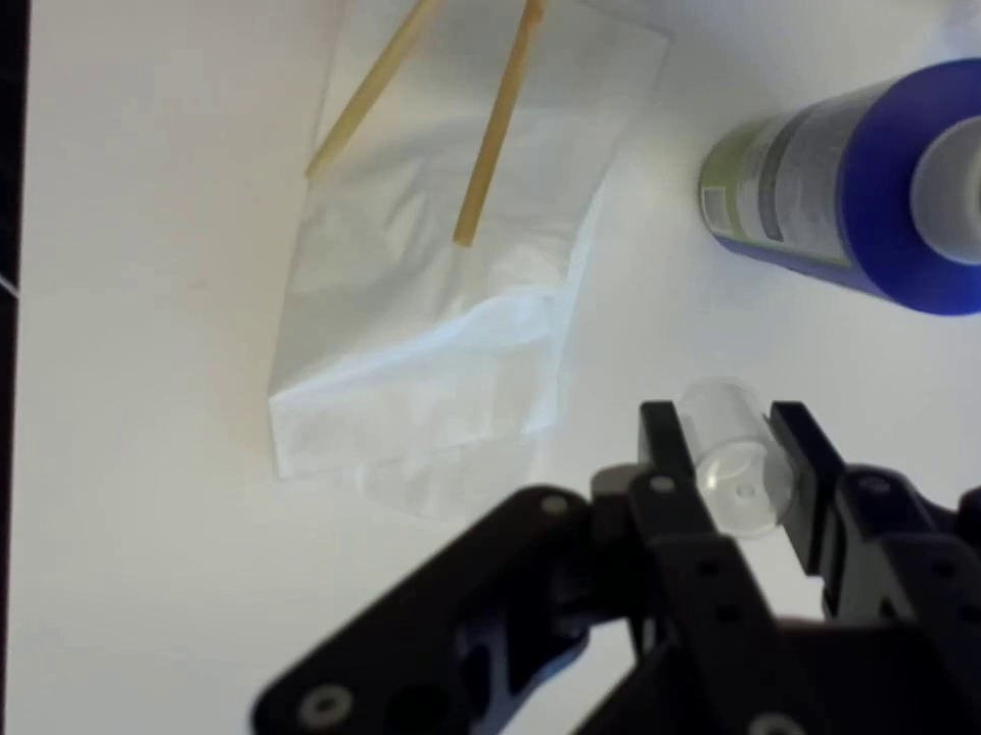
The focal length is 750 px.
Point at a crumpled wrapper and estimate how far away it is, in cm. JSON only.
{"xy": [416, 327], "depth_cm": 27.7}
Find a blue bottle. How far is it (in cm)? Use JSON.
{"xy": [886, 205], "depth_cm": 15.8}
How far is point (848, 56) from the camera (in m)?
0.272
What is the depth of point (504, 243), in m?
0.274
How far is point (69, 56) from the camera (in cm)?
25.0
